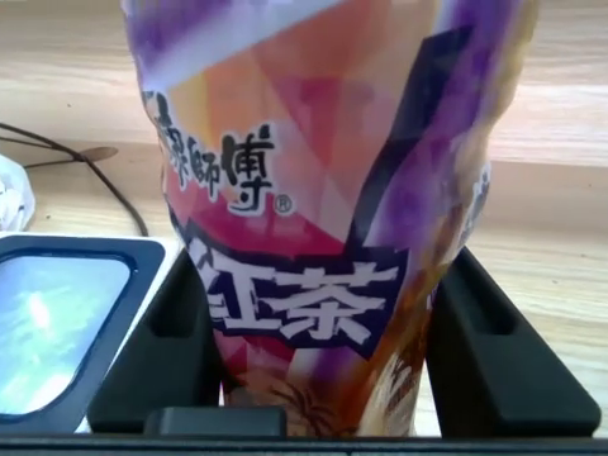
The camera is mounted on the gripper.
Query: Find the depth of the spot at pixel (158, 327). Use m. Roughly is fine. Number only.
Result: 0.08
Query: The spot at pixel (93, 224) or the spot at pixel (257, 265), which one's closer?
Result: spot at pixel (257, 265)
Query: Where along the depth axis is the spot at pixel (335, 278), counting from the camera? Use m. Roughly is fine. Number only.
Result: 0.07
